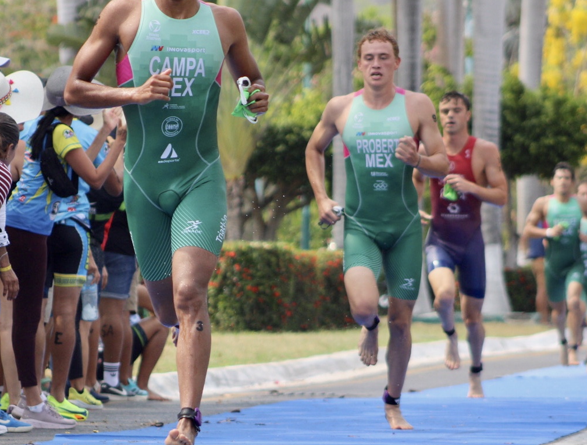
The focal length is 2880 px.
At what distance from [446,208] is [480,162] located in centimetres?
53

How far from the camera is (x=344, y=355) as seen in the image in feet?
113

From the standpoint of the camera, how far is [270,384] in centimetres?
2967

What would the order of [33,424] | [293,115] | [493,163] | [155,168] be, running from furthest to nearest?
[293,115], [493,163], [33,424], [155,168]

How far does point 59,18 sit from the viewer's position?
4650 centimetres

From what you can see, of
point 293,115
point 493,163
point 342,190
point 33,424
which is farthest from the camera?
point 293,115

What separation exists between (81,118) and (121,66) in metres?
6.76

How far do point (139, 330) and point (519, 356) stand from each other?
16840 mm

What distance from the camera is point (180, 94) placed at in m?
13.7

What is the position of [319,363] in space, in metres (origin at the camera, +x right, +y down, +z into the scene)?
(0.30, 1.61, 32.84)

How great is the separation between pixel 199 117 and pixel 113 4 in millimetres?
717

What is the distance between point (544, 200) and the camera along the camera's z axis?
111ft

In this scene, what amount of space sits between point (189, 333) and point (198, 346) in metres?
0.07

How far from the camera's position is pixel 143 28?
1380 cm

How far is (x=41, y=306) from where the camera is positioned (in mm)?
18131

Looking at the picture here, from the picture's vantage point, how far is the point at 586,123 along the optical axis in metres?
65.7

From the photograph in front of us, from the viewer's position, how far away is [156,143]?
45.0 ft

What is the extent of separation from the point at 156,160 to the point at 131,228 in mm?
467

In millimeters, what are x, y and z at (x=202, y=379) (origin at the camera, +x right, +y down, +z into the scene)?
(-416, 715, 13086)

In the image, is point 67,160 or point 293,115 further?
point 293,115

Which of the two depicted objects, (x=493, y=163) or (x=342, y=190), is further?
(x=342, y=190)

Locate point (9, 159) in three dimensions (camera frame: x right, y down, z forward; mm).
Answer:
(-1639, -363, 16576)

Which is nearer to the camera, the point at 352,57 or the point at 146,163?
the point at 146,163
